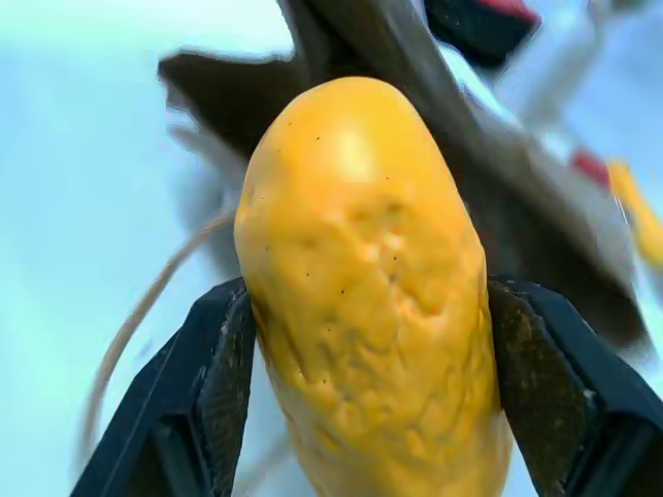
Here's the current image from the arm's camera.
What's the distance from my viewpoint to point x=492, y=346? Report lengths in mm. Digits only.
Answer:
83
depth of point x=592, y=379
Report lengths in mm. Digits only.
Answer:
61
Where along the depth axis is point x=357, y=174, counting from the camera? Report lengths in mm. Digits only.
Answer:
71
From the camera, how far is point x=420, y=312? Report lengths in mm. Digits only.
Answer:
72
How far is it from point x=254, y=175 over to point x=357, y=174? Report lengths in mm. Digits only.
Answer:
23
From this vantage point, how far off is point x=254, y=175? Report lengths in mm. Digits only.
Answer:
83
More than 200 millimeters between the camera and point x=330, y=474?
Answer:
No
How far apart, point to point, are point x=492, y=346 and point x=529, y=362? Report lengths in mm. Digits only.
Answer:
11
